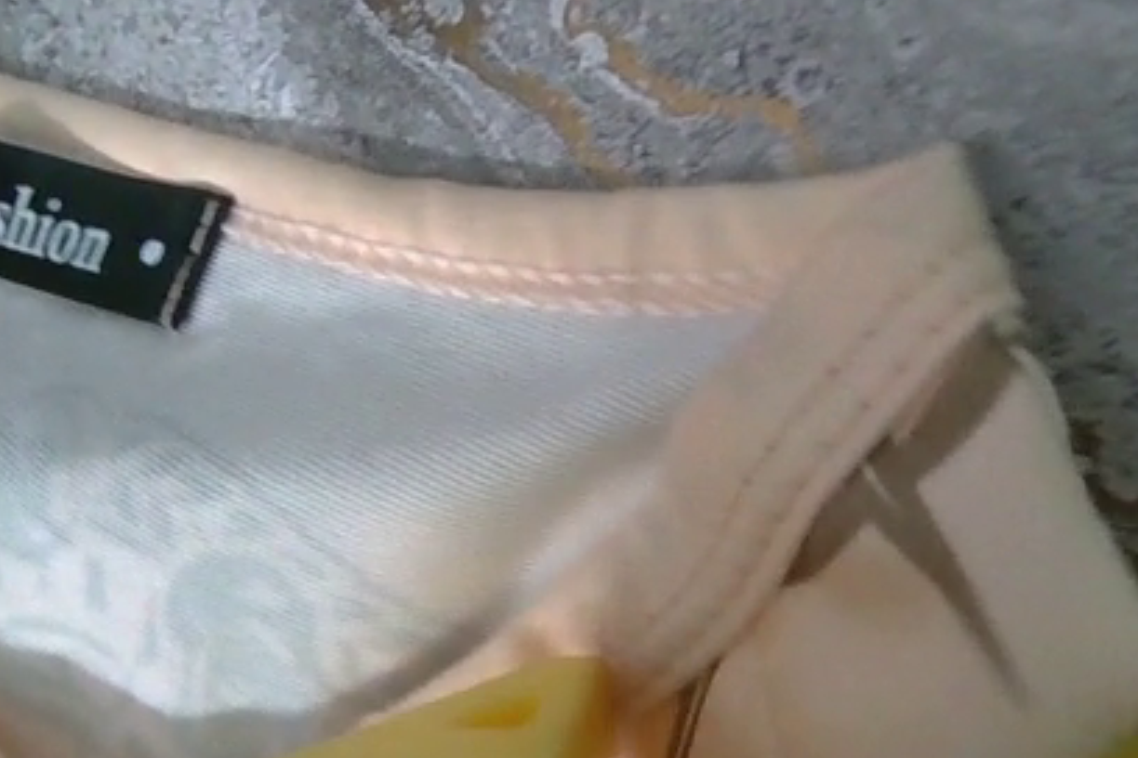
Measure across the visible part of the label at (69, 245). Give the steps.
True size ≈ 1.5 cm
Endpoints: (56, 294), (92, 168)
Size in pixels = √((92 − 56)² + (294 − 168)²) = 131 px
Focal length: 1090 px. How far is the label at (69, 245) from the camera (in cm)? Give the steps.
Distance from the camera = focal length × true size ÷ size in pixels = 1090 × 1.5 ÷ 131 = 12.5 cm
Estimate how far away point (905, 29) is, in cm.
8.1
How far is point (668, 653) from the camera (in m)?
0.09
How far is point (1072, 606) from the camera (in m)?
0.07
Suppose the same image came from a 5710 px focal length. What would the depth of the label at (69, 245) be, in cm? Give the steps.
Distance from the camera = focal length × true size ÷ size in pixels = 5710 × 1.5 ÷ 131 = 65.4 cm
